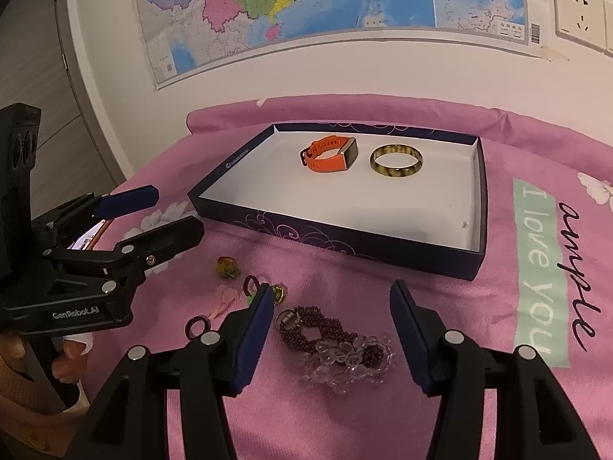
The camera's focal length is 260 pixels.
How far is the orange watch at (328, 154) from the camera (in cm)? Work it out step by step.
True size ≈ 6.9 cm
Opposite edges: (301, 157), (358, 151)
Size in the image = √((358 − 301)² + (157 − 151)²) = 57 px
Distance = focal length × true size / size in the image = 260 × 6.9 / 57 = 31.5 cm
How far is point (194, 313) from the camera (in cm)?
18.7
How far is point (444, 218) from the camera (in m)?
0.220
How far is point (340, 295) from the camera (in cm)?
18.3
